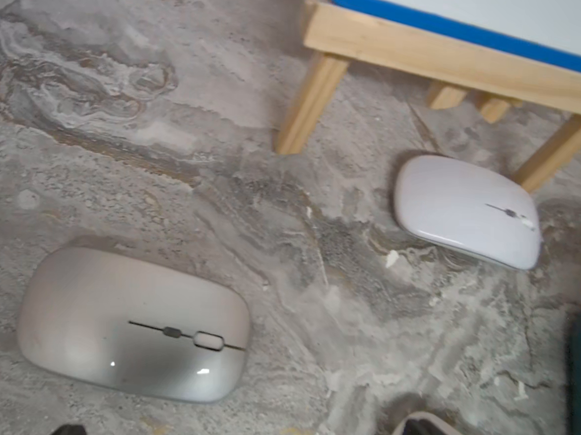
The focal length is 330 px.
lens-to-white mouse @ <462, 207> distance (centimeters): 20.1
the white mouse @ <462, 207>_width (centimeters): 5.5
the silver mouse @ <128, 325> length estimate (centimeters): 10.5
object length the white mouse @ <462, 207> (centimeters): 9.8
